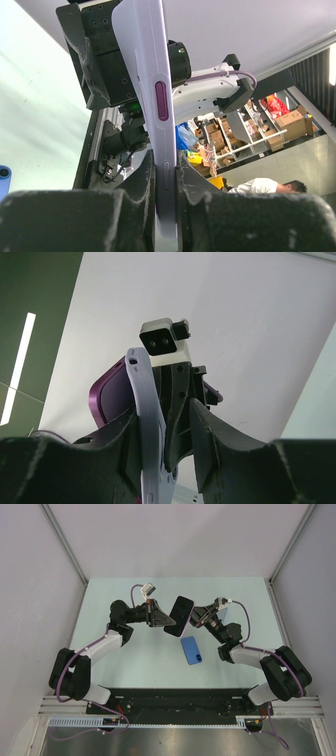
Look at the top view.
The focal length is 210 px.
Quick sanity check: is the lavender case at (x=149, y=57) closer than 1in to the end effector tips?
No

